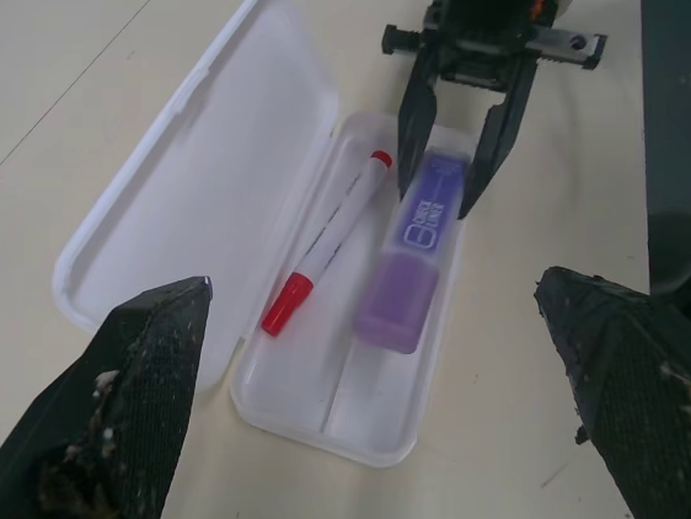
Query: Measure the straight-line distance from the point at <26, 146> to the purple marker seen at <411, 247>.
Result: approx. 11.4 inches
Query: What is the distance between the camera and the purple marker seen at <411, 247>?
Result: approx. 9.2 inches
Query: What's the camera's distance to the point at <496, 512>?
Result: approx. 7.9 inches
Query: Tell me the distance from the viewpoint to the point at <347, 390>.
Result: approx. 9.1 inches
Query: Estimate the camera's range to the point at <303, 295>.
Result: approx. 9.6 inches
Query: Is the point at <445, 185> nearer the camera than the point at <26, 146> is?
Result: yes
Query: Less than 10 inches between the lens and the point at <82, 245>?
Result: yes
